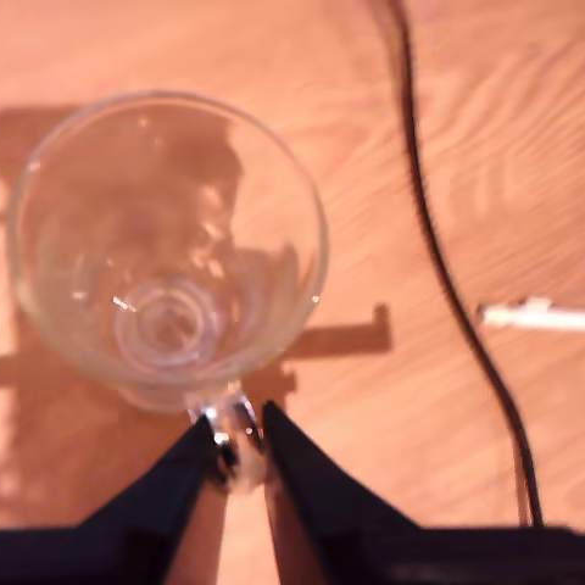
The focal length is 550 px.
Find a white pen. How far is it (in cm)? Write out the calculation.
Pixel: (545, 317)
Endpoints: (541, 329), (543, 298)
Apparent size = sqrt((543 - 541)^2 + (329 - 298)^2) = 31 px
Physical size: about 1.4 cm
Depth = focal length * physical size / apparent size = 550 * 1.4 / 31 = 24.8 cm
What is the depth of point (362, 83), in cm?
24.7
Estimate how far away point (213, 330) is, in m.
0.15
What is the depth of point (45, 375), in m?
0.21
